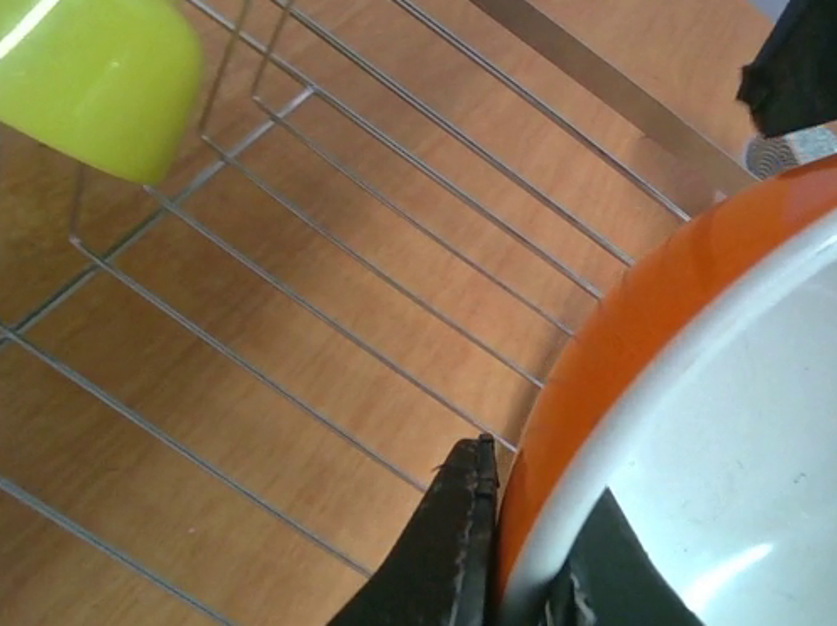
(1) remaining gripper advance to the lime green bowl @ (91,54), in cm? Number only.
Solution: 8.8
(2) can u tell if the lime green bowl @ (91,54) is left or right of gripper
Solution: left
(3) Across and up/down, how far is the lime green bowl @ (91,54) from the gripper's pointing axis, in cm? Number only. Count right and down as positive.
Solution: -10.4, -4.5
